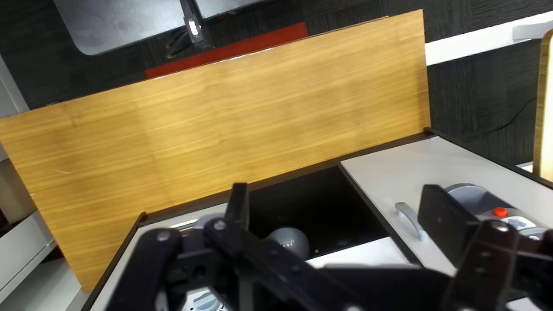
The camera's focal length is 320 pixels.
Tell me the distance from the viewpoint to the spot at (453, 122).
A: 0.599m
B: 0.298m
C: 1.203m
C: 1.203m

Depth estimate for the spot at (41, 166), please.
A: 0.254m
B: 0.388m
C: 0.905m
D: 0.593m
C: 0.905m

depth of the spot at (229, 172)
A: 0.662m
B: 0.935m
C: 1.321m
B: 0.935m

How far away from the viewer does the spot at (52, 166) sit?
A: 1.456m
B: 0.907m
B: 0.907m

